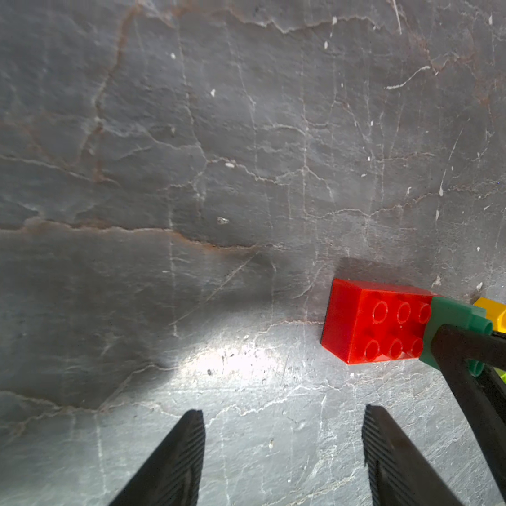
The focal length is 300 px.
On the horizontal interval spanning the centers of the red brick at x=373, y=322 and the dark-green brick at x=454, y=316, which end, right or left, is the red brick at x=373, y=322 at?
left
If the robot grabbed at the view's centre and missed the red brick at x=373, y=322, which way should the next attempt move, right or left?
right
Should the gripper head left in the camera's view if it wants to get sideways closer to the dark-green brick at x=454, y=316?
no
